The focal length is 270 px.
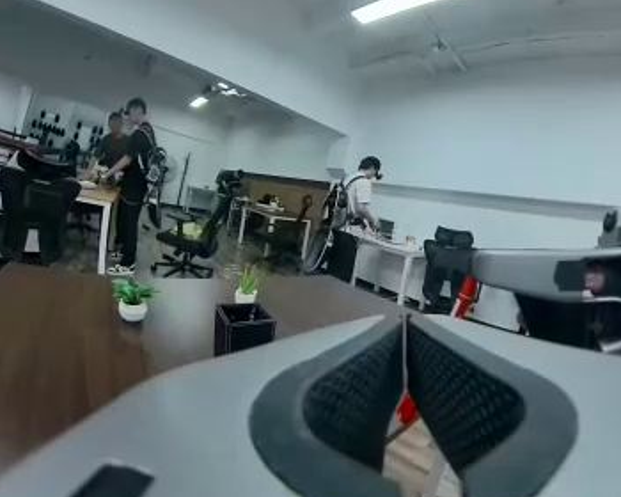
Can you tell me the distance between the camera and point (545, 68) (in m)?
1.68

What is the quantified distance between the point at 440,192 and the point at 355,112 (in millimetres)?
1882

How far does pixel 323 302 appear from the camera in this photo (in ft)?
3.33

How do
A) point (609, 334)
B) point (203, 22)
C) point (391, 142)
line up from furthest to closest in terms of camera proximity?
point (391, 142)
point (203, 22)
point (609, 334)

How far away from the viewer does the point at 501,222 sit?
2.39 metres

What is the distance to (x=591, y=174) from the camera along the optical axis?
1.56 m

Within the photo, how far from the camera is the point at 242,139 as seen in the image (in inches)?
234.24

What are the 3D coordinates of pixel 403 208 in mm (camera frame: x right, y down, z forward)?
(1191, -496, 3315)

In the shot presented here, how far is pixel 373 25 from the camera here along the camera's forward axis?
8.060ft

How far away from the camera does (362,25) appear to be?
98.92 inches

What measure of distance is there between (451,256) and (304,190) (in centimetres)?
294.1

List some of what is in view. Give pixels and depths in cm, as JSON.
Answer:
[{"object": "holder", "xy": [243, 329], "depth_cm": 49.9}]

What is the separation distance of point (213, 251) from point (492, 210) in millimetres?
3045

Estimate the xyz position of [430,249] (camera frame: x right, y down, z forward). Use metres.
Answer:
(1.084, 0.042, 2.328)

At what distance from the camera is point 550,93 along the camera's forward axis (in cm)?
170.8

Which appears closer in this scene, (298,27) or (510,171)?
(510,171)

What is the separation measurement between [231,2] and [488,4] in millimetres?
2805
